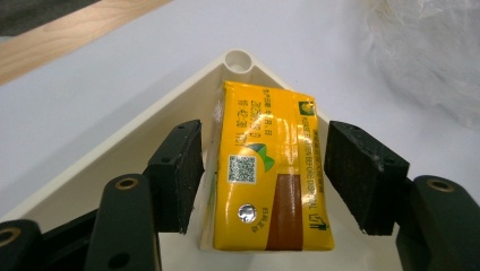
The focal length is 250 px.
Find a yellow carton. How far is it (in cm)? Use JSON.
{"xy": [271, 212], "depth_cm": 8.1}
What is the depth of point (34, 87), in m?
0.200
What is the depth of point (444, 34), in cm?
19.9
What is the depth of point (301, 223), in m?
0.080
